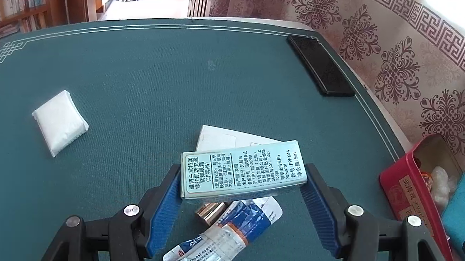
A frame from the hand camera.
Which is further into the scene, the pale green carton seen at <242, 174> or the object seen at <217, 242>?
the object seen at <217, 242>
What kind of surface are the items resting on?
A dark green tabletop
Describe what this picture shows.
A two-fingered gripper holds a small printed box above a table, with a white packet, a black phone-like object, a blue and white tube and a red container also in view.
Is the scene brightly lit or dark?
It is fairly brightly lit, with what looks like daylight.
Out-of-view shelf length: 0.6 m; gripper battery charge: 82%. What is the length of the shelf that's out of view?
0.6 m
